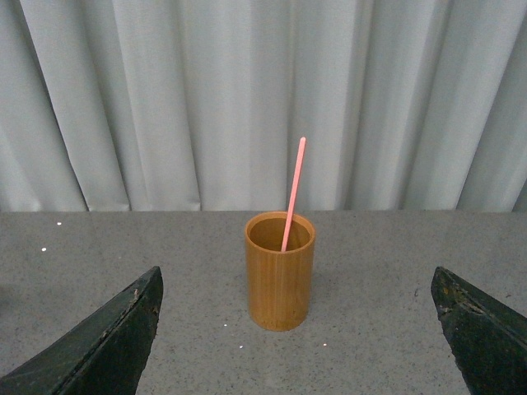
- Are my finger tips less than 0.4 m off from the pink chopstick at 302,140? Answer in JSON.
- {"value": true}
